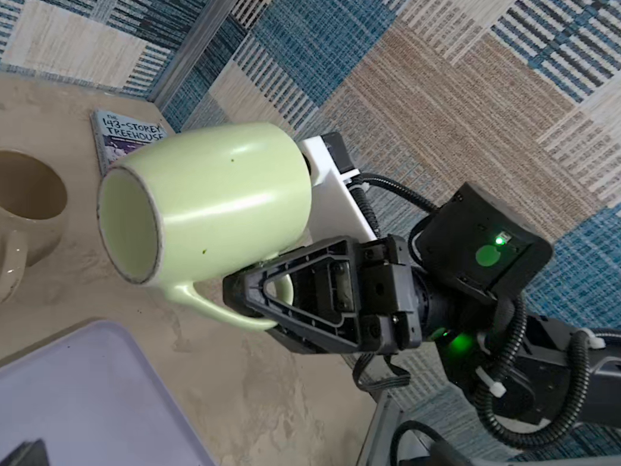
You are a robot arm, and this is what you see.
<question>Say the depth of the point at (334,431).</question>
<answer>0.599 m</answer>
<question>Order the point at (604,223) and the point at (10,411) by distance to the camera: which is closest?</question>
<answer>the point at (10,411)</answer>
<question>I'd like the distance from the camera to the point at (497,359).</question>
<answer>0.321 m</answer>
<question>Does the point at (120,310) lie farther from the camera than the point at (60,44)? True or false?</question>
<answer>false</answer>
<question>what is distance of the point at (317,318) to the camera</question>
<answer>0.245 m</answer>
<question>I'd like to know the distance between the point at (604,223) and the point at (10,411).</question>
<answer>0.749 m</answer>
